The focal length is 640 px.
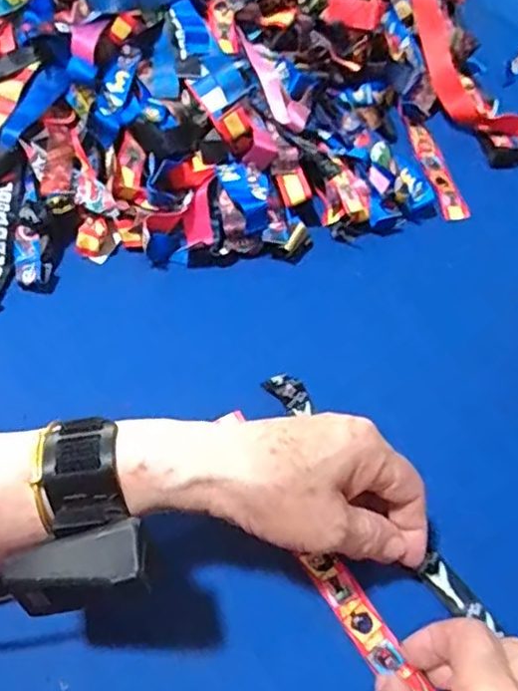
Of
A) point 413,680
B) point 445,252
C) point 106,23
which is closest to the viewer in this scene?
point 413,680

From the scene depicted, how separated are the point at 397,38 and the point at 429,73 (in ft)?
0.139

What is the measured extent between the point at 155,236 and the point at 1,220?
108mm

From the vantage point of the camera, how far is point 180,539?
0.365m

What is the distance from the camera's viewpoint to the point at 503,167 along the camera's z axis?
0.584 m

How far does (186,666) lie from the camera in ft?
1.116

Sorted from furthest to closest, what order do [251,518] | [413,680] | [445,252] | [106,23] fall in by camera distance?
1. [445,252]
2. [106,23]
3. [413,680]
4. [251,518]

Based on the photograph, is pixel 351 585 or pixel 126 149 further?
pixel 126 149

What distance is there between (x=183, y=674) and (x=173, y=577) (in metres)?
0.052

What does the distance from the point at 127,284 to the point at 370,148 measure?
0.231 meters

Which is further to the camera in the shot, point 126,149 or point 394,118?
point 394,118

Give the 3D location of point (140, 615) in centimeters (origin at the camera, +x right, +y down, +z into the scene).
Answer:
(-6.7, 15.3, 34.8)

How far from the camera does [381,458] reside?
0.317 metres

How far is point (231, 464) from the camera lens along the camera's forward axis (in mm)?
289

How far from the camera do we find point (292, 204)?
495 millimetres

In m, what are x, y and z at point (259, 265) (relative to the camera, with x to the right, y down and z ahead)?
(0.000, -0.060, 0.491)

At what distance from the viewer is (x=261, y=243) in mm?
490

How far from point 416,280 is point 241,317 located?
0.477 feet

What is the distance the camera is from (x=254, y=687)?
33.6cm

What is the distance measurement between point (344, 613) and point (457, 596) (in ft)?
0.231

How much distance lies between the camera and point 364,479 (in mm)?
312

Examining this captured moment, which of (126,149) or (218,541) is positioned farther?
(126,149)

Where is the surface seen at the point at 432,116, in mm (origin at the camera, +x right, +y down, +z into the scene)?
(156, -205, 602)
